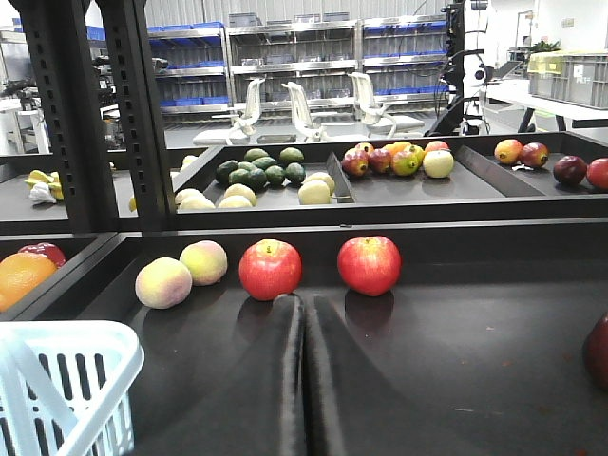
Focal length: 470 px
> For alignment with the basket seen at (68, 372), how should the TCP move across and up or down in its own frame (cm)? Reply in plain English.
To line the gripper up with the basket seen at (68, 372) in its own frame, it should move 20 centimetres to the left and 21 centimetres down.
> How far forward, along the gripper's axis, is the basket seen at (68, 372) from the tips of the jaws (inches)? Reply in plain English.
In the gripper's forward direction, the gap from the tips to the basket seen at (68, 372) measures 9 inches.
